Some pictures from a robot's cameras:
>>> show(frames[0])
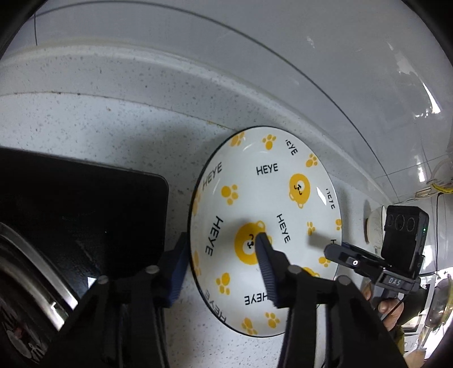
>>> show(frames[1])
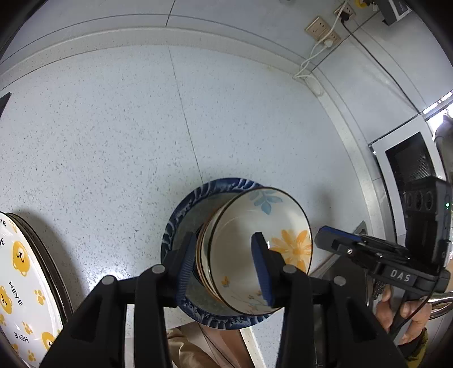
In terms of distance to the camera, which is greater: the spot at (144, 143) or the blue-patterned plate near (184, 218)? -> the spot at (144, 143)
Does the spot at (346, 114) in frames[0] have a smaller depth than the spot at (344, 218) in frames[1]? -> yes
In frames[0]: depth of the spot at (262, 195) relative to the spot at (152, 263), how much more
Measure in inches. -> ~2.2 inches
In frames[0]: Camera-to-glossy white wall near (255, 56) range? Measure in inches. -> ~4.7 inches
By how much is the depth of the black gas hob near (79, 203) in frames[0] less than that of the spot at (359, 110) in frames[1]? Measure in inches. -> 12.9 inches
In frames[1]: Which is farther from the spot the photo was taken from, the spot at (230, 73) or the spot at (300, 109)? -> the spot at (300, 109)
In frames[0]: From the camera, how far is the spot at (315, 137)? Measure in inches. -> ~8.5 inches
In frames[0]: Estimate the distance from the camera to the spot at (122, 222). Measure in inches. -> ~5.0 inches
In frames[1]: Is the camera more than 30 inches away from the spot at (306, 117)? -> no
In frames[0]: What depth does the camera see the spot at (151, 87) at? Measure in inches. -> ~5.5 inches
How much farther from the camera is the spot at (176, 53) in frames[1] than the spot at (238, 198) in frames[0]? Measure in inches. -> 5.8 inches
